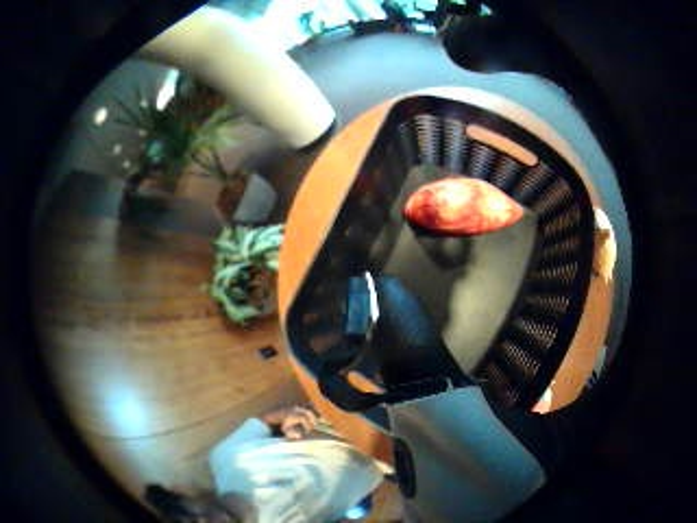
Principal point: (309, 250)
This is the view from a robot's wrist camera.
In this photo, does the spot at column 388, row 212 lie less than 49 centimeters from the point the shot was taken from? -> Yes.
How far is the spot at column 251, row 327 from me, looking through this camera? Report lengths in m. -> Approx. 1.059 meters.
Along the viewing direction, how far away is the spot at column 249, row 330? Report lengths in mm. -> Approx. 1033 millimeters.
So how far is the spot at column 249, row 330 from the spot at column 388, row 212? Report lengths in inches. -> Approx. 43.5 inches.
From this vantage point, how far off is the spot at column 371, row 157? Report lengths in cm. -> Approx. 21.0 centimeters.
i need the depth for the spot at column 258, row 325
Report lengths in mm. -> Approx. 1114 millimeters.
